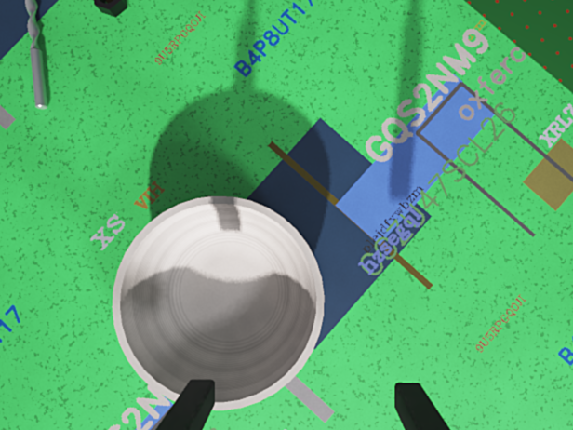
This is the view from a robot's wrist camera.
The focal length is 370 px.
the bowl @ (219,301) depth value = 17cm.
closest between point (498,150) and point (530,34) = Point (498,150).
real distance point (498,150) to the bowl @ (219,301) = 15cm.
point (193,4) distance from point (530,34) = 122cm.
point-to-point distance point (324,395)–point (550,79) = 19cm.
camera range to point (193,4) = 18cm.
range to point (553,352) = 17cm.
